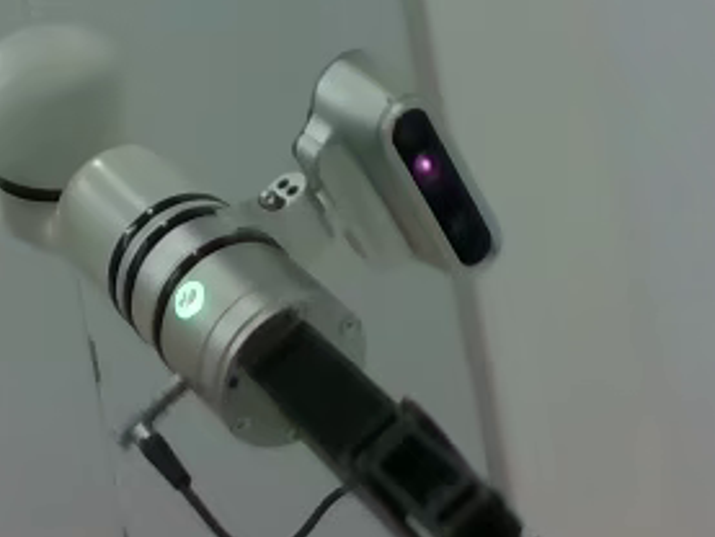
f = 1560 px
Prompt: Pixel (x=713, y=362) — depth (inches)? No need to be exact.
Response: ~42 inches

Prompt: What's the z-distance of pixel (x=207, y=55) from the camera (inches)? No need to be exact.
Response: ~59 inches

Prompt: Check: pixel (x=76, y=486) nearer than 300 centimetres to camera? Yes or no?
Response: Yes

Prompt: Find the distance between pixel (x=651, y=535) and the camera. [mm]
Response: ~1216 millimetres

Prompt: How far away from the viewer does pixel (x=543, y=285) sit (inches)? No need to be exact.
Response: ~52 inches

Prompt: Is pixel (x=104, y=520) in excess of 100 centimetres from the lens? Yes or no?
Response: Yes

